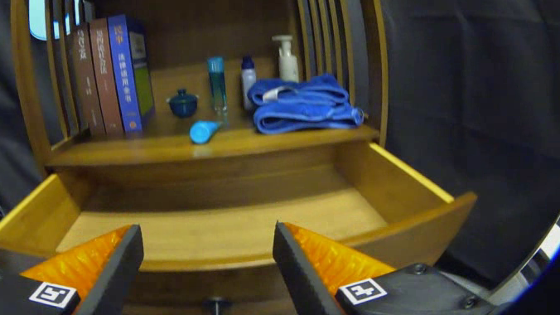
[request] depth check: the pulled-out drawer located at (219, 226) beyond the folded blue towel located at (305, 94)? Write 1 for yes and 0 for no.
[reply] 0
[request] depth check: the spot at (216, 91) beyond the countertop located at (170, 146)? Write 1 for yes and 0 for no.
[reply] 1
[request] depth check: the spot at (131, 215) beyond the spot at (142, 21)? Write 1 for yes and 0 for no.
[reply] 0
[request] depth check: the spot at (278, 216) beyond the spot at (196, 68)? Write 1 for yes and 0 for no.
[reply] 0
